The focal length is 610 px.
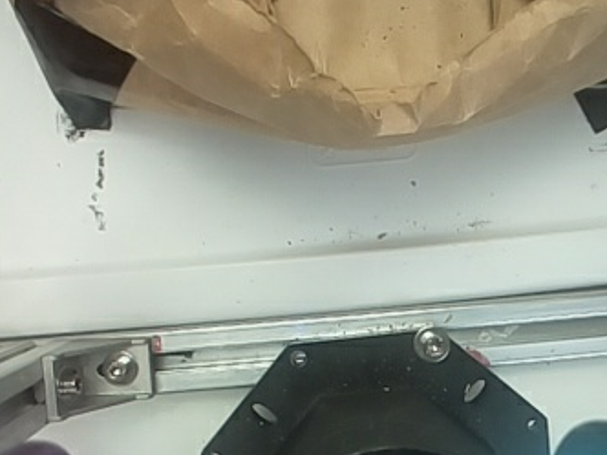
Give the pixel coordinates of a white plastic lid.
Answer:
[346,207]

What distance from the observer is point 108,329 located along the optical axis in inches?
11.37

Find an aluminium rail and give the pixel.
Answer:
[474, 344]

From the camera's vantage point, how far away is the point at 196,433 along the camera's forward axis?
289 mm

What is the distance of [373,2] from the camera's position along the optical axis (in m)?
0.27

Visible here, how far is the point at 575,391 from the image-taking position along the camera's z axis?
0.28m

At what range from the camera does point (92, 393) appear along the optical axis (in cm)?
27.8

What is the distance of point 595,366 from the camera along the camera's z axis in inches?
10.92

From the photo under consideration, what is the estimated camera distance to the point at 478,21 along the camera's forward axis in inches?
10.58

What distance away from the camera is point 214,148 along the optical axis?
288 mm
